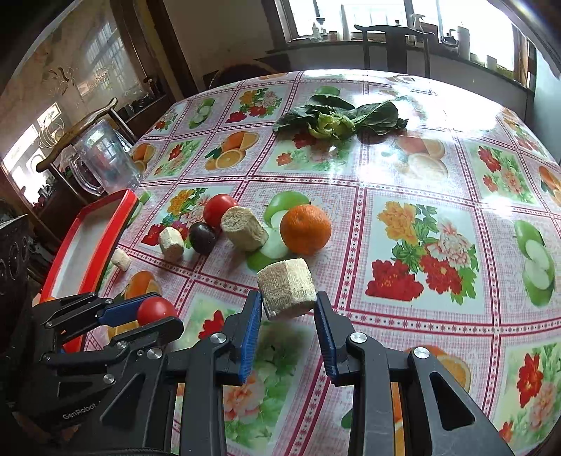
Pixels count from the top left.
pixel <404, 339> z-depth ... 11.0 centimeters
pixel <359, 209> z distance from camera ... 17.6 centimeters
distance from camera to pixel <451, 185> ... 16.4 centimeters
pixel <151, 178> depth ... 31.8 centimeters
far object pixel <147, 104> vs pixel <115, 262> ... pixel <147, 104>
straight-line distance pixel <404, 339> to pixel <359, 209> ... 11.1 centimeters
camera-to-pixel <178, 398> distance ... 11.2 centimeters
